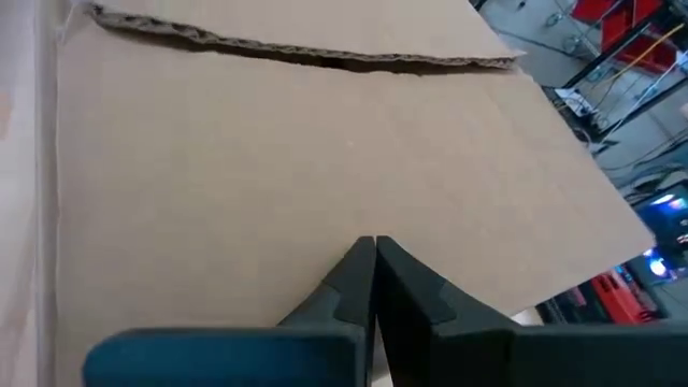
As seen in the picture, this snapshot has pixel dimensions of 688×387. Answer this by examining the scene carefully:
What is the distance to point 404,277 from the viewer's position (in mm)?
75

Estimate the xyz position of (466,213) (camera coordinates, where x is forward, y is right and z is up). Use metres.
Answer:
(0.130, 0.046, -0.007)

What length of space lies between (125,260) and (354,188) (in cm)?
6.8

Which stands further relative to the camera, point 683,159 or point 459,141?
point 683,159

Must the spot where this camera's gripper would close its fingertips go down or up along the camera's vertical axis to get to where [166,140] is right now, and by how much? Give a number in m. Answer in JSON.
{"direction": "up", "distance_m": 0.034}

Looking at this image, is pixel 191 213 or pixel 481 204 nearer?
pixel 191 213

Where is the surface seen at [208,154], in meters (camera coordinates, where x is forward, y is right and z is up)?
(0.102, -0.040, 0.012)

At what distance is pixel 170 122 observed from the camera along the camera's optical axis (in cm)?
10.4

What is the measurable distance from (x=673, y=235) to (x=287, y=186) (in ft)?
9.153

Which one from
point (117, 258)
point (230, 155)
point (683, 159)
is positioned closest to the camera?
point (117, 258)

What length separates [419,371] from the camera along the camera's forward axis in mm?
63

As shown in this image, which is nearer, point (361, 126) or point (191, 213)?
point (191, 213)

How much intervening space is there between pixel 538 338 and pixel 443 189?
0.102 m

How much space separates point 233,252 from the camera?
0.301 feet

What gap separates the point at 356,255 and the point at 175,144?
0.062m

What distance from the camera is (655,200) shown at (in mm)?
2102

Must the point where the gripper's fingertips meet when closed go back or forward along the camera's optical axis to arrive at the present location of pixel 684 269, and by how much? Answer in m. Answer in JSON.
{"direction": "forward", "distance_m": 1.902}

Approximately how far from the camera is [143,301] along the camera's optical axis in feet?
0.268

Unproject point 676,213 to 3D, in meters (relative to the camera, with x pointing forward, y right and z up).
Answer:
(2.032, 1.977, -0.111)

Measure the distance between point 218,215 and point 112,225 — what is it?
26 millimetres

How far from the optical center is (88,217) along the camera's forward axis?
87 millimetres

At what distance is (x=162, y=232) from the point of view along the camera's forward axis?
3.48 inches

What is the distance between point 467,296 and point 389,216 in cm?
5.1

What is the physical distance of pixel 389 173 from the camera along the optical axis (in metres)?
0.125

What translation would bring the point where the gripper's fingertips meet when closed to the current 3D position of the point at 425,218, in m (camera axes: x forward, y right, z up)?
(0.012, 0.018, 0.010)

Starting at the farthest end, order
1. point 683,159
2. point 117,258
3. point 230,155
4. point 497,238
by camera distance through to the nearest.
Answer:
point 683,159
point 497,238
point 230,155
point 117,258

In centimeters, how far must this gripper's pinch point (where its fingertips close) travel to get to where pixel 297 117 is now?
5.4
